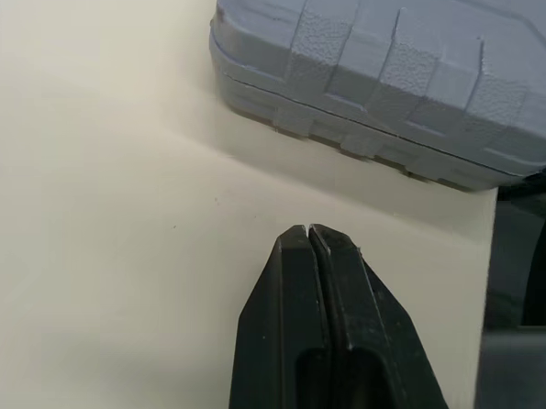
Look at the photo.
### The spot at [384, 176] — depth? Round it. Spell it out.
thirteen centimetres

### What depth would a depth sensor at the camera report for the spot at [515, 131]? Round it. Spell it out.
ten centimetres

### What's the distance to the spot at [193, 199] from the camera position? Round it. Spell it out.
twelve centimetres

